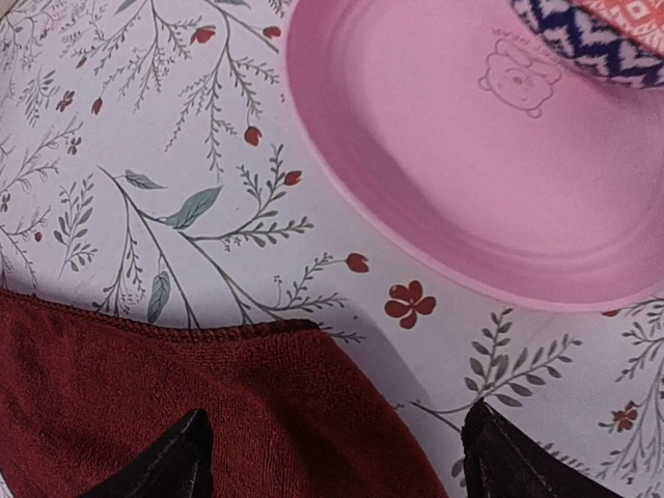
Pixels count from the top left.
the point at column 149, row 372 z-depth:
0.123 metres
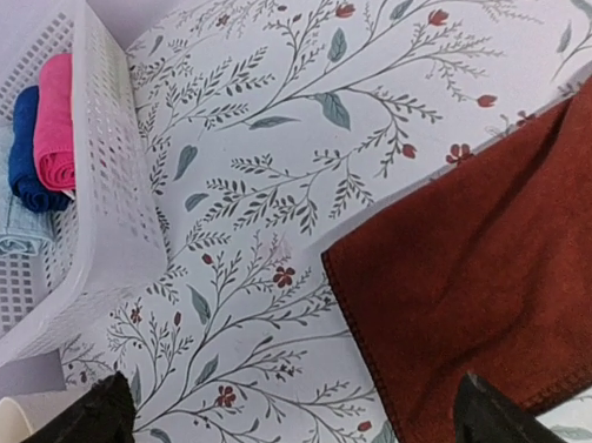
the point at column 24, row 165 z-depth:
0.319 metres
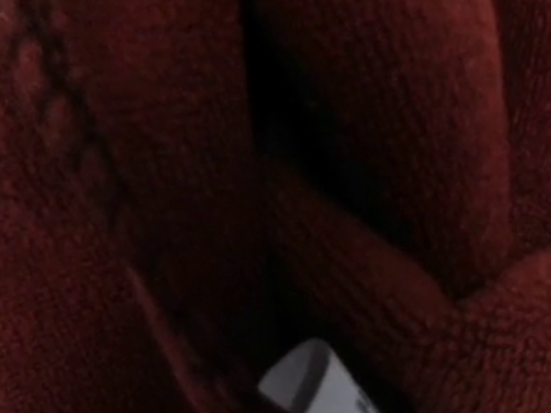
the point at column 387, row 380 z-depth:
0.065 metres
